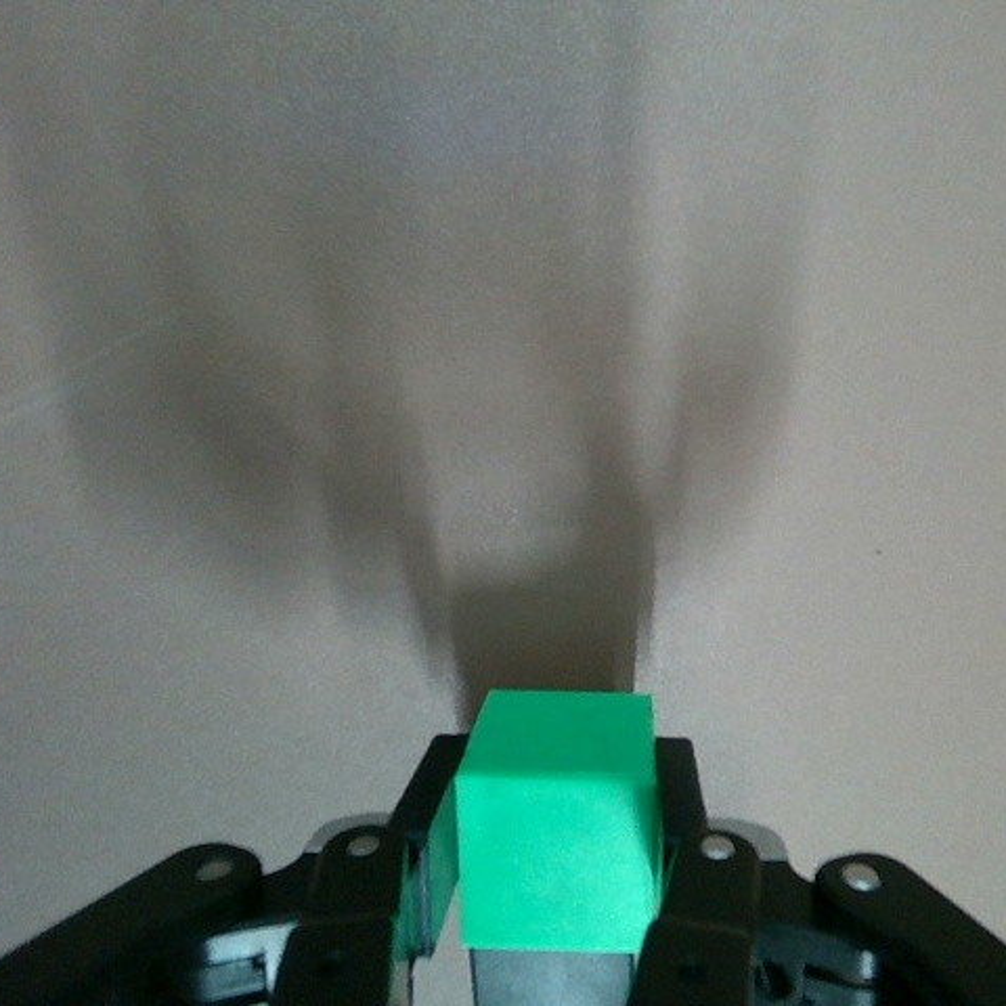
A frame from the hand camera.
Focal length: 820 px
> is the green cube over 0.6 in wide
Write 1 for yes and 0 for no.
1
> Tell me how far into the scene the green cube sits, measured from the camera.
5.0 in.
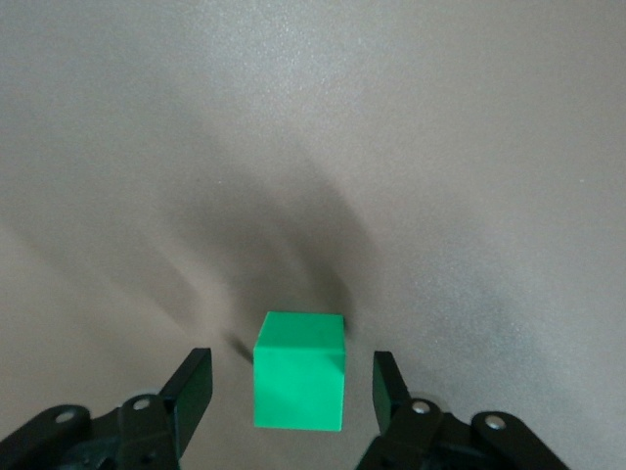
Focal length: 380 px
> Tell me how far into the scene the green cube sits, measured from the camera.
5.2 in.
